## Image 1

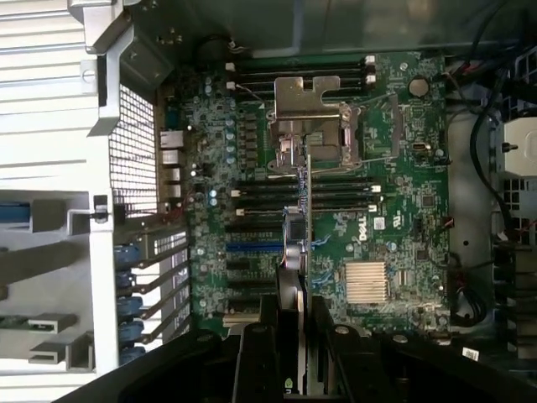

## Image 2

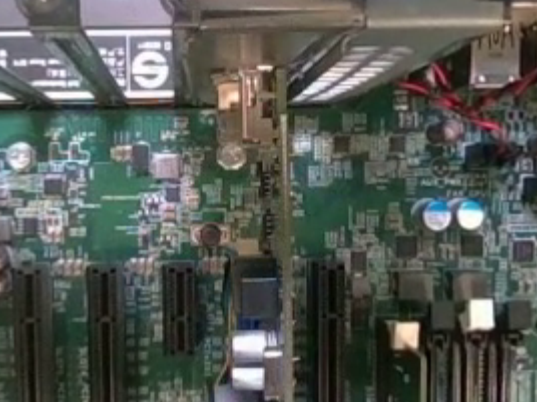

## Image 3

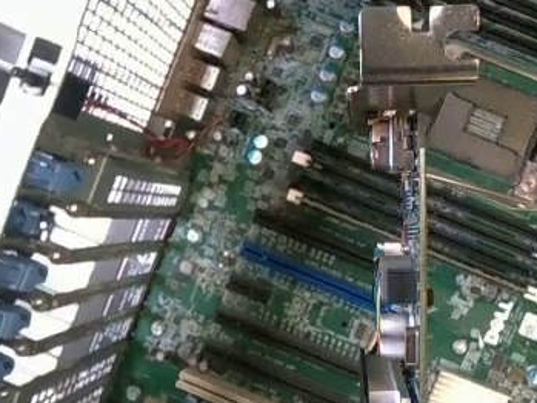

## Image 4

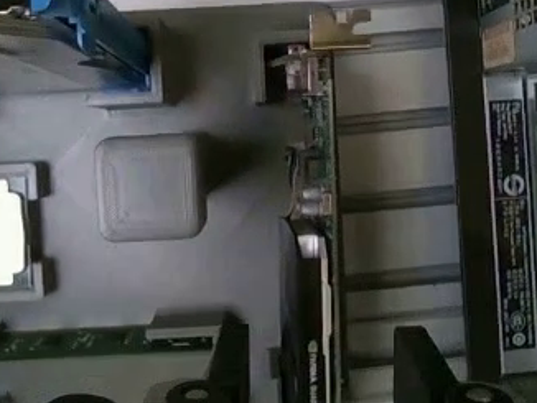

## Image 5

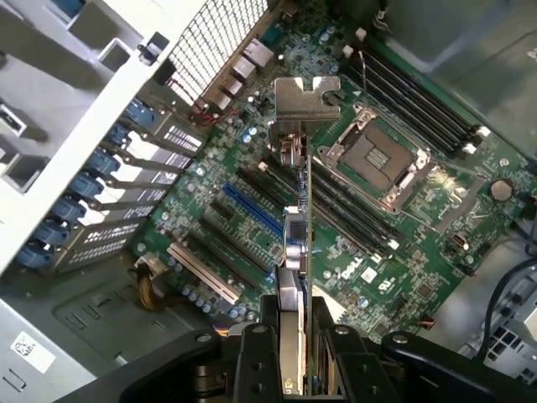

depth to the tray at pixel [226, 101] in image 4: 12.3 inches
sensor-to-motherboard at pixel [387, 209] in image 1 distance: 14.0 inches
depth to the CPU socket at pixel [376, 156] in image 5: 12.7 inches
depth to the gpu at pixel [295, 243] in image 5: 5.8 inches
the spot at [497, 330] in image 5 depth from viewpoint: 12.8 inches
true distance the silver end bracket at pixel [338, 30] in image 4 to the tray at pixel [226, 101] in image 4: 5.0 inches
